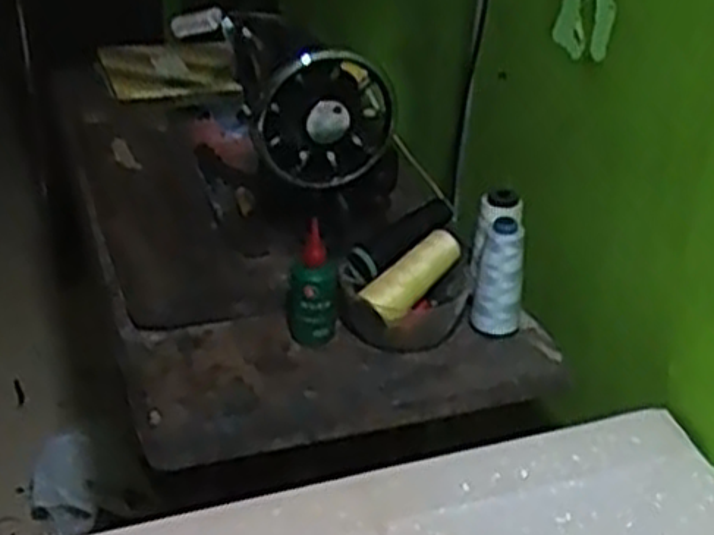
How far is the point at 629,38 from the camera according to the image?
3.076 ft

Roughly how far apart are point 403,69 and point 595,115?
0.547m

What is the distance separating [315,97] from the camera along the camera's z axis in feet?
3.332

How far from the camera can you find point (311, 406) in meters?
0.913

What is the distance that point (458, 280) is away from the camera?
1.015 meters

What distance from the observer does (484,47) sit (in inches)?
45.19

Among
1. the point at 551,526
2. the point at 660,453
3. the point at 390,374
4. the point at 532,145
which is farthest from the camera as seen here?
the point at 532,145

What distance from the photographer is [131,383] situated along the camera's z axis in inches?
36.27

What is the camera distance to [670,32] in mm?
872

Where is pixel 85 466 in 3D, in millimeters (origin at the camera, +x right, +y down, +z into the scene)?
(-460, 338, 1798)

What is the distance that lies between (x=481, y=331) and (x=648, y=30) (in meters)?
0.313

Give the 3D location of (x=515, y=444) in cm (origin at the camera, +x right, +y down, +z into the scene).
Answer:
(12.7, 14.3, 84.9)

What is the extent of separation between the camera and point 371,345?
0.974 metres

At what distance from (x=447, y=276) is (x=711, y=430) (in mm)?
280

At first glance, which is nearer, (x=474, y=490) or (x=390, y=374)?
(x=474, y=490)

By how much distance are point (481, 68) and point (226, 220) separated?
0.324 meters

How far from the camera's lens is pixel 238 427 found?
902 mm

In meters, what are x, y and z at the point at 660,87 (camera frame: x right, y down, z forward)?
(0.259, -0.154, 0.901)

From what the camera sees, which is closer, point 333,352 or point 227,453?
point 227,453

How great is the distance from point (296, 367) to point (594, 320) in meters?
0.290

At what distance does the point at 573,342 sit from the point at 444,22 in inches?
20.78

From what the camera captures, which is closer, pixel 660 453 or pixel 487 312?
pixel 660 453

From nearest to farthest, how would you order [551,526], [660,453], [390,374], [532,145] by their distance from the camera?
[551,526] < [660,453] < [390,374] < [532,145]
